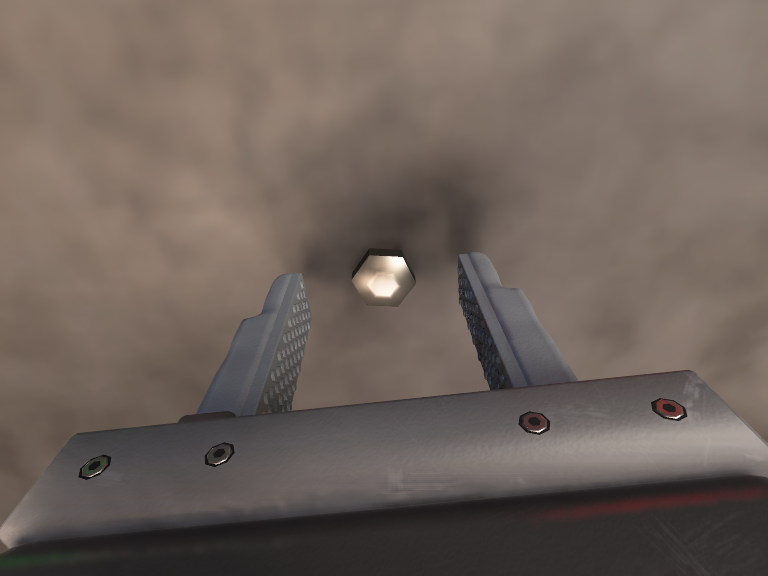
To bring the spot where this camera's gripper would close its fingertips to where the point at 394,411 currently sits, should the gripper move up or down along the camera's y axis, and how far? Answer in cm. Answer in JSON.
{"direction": "down", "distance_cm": 2.2}

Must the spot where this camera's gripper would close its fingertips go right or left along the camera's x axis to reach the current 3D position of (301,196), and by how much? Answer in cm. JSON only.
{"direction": "left", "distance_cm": 3.1}

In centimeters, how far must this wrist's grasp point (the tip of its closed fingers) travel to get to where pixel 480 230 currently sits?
4.6

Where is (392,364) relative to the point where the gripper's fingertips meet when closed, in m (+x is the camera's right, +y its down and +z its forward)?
(0.005, 0.036, 0.041)

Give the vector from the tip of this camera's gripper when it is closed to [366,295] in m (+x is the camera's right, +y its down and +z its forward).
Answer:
(-0.006, 0.004, 0.013)

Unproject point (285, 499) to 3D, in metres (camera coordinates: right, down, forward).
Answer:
(-0.014, 0.030, 0.062)

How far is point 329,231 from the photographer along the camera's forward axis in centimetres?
17.3

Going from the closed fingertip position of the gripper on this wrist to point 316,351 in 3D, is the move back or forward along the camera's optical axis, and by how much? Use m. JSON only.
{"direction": "forward", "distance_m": 0.036}

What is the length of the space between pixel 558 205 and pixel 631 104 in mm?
41

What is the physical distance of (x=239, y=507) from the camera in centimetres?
6.2

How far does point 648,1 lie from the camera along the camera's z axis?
5.43 inches

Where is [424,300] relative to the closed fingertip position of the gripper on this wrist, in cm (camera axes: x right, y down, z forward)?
(1.8, 0.6, 2.4)

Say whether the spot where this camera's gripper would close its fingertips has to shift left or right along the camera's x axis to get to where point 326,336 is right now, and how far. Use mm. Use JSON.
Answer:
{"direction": "left", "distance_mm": 25}

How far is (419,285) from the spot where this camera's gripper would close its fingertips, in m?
0.03

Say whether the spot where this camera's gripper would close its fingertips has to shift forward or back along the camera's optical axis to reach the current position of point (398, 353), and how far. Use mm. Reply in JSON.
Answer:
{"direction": "forward", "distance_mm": 38}

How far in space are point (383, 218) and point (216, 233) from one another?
6.6cm

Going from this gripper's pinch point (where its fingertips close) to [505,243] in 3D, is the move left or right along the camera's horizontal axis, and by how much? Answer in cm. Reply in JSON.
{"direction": "right", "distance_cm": 5.0}

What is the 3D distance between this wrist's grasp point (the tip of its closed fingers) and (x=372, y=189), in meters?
0.04

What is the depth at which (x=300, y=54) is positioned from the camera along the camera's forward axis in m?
0.14

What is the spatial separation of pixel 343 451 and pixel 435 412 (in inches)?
0.65
